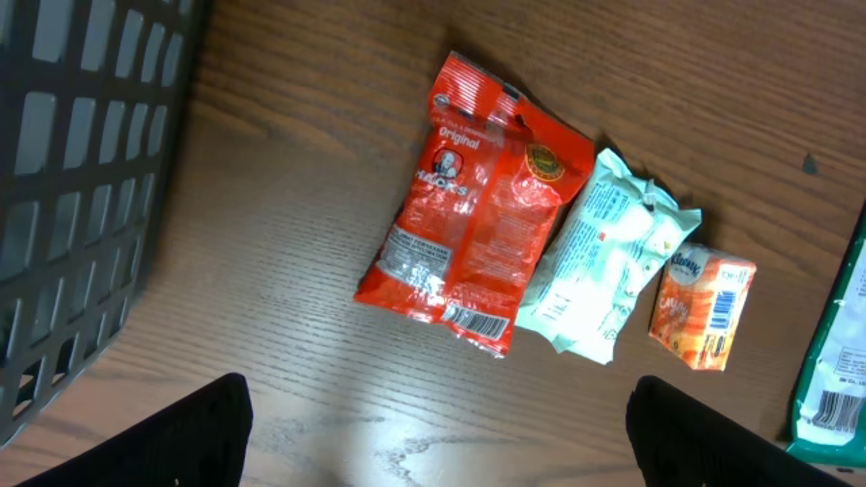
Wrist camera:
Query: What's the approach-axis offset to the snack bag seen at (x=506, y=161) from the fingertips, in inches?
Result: 7.2 inches
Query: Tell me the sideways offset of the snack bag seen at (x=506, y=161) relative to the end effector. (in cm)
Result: 4.2 centimetres right
